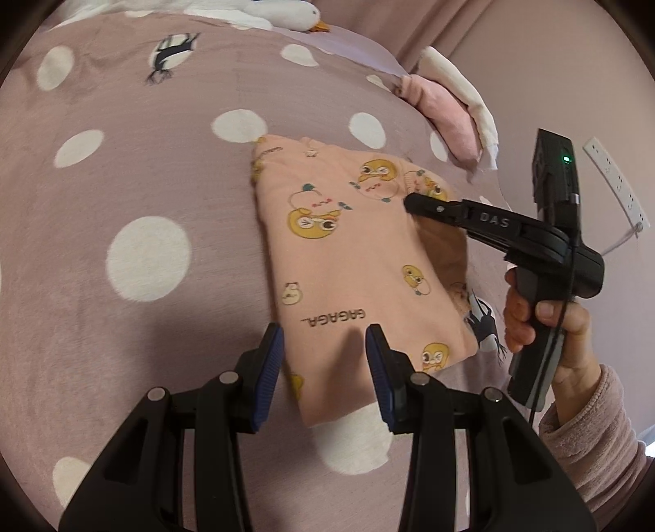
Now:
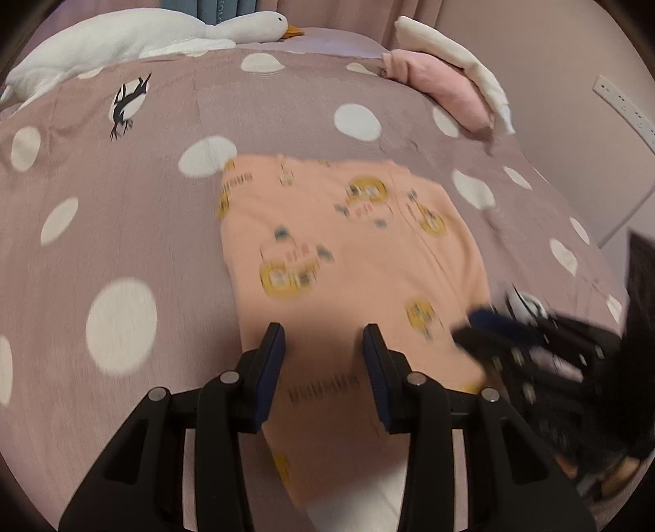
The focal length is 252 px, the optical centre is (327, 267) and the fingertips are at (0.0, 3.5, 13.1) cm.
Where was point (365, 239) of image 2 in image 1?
[374, 210]
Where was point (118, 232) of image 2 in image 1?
[151, 172]
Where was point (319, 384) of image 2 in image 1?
[335, 313]
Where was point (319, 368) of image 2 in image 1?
[335, 300]
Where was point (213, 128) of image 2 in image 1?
[249, 102]
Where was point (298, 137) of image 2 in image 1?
[318, 129]
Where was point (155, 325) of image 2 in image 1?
[187, 258]
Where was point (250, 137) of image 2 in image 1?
[279, 120]
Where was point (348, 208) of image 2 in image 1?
[358, 188]
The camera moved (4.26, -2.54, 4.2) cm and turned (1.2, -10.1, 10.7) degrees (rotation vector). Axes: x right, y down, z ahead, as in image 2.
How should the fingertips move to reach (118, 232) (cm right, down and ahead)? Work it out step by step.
Match in image 1: (151, 172)
Lens distortion: too large to triangulate
Estimated depth ≈ 16.5 cm
Right of the camera ≈ -18.6 cm
Down from the camera ≈ -3.2 cm
Offset = (right, down, depth) − fingertips = (-18.6, -3.2, 16.5) − (0.0, 3.5, 13.1) = (-18.6, -6.7, 3.4) cm
Between the fingers? no
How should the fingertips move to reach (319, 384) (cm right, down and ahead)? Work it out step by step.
Match in image 1: (335, 313)
Lens distortion: small
Corrected for the turn = (335, 313) rotated by (-1.2, 10.1, -10.7) degrees = (389, 313)
Shift in y = 313 − 384 = -71 px
Pixels from centre = 313 − 267 = 46 px
Depth = (focal length × move down − pixels from centre × move ahead) / shift = (252 × (-2.54) − 46 × 4.2) / (-71) = (-640.08 − 193.2) / (-71) = -833.28 / (-71) = 11.7 cm
Right of the camera ≈ -0.4 cm
Down from the camera ≈ 5.9 cm
Offset = (right, down, depth) − fingertips = (-0.4, 5.9, 11.7) − (0.0, 3.5, 13.1) = (-0.4, 2.4, -1.4) cm
Between the fingers? no
